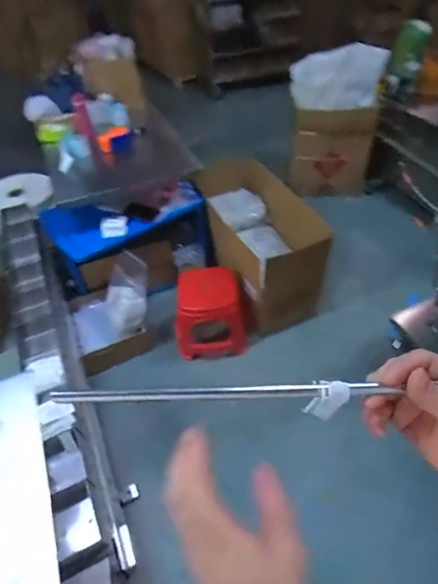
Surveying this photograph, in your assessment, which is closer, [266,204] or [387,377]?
[387,377]

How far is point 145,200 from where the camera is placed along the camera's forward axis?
1635 millimetres

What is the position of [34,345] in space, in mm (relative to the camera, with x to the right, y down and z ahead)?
(-657, 189, 1372)

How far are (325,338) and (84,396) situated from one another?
4.861 feet

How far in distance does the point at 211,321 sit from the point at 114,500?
27.41 inches

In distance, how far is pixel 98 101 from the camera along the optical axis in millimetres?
1978

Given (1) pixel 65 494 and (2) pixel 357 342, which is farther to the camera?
(2) pixel 357 342

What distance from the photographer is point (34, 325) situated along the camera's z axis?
141.1 cm

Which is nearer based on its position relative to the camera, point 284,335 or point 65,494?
point 65,494

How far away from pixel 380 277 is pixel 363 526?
1.296 meters

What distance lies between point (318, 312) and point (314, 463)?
1.225m

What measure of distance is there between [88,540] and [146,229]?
45.20 inches

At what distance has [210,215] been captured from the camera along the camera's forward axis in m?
1.709

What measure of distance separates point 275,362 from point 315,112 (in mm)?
1287

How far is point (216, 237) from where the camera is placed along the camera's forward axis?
1.670 m

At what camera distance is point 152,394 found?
25.6 cm

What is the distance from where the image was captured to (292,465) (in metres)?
0.467

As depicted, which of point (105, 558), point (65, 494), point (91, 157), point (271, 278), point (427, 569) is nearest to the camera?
point (427, 569)

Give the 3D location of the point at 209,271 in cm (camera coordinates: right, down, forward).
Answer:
(-3.8, -8.4, 154.3)

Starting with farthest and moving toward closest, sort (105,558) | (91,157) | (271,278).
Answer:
(91,157), (271,278), (105,558)

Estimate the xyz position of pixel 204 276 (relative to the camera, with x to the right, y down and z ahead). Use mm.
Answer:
(-57, -61, 1550)

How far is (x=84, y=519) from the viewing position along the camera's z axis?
1.014 meters

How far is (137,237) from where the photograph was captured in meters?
1.667
